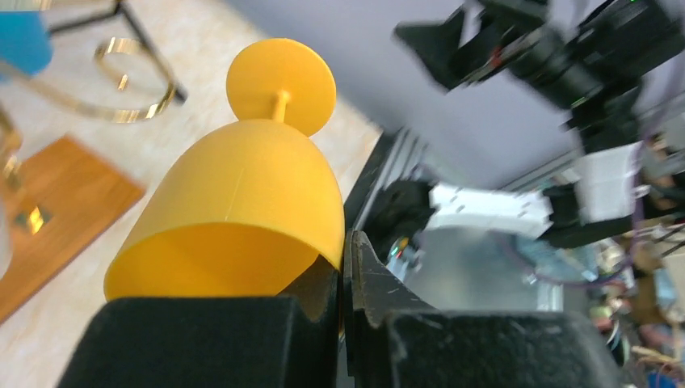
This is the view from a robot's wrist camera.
(1) How far does the spot at pixel (622, 113) lie from the point of view of this shot (m)? Just the number.
Solution: 0.352
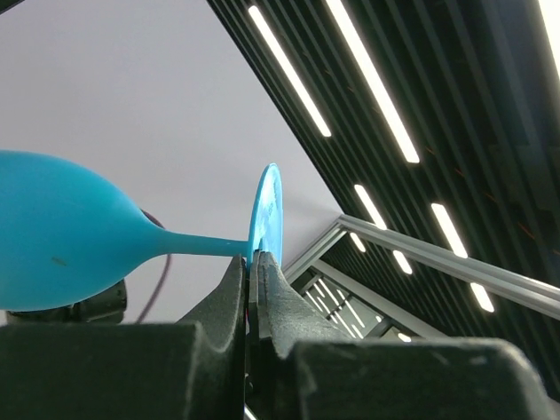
(2) How far does the spot at pixel (229, 96) lie from the point of view of this shot (m)? Just the number.
Solution: 0.807
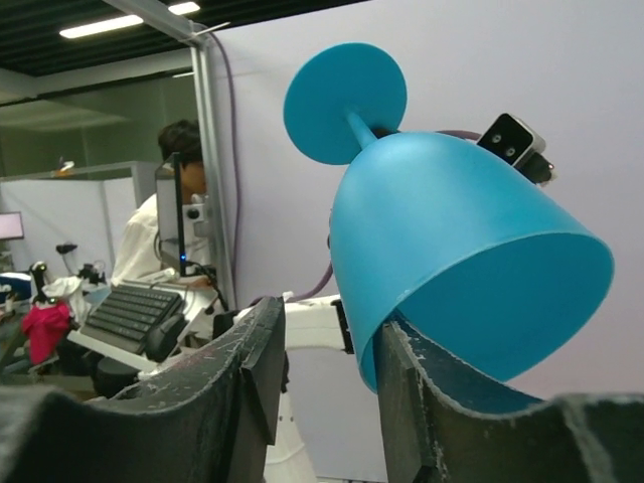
(3) How far does the spot at pixel (599, 59) lie from the point of view of this shot (m)? Just the number.
Solution: 0.664
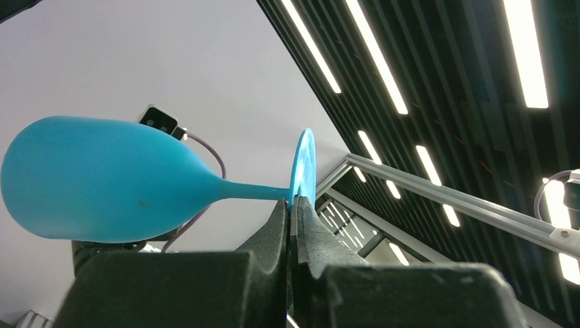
(4) How far does the spot at pixel (541, 87) lie from the point of view of this shot (m)? Just the number.
Solution: 1.393
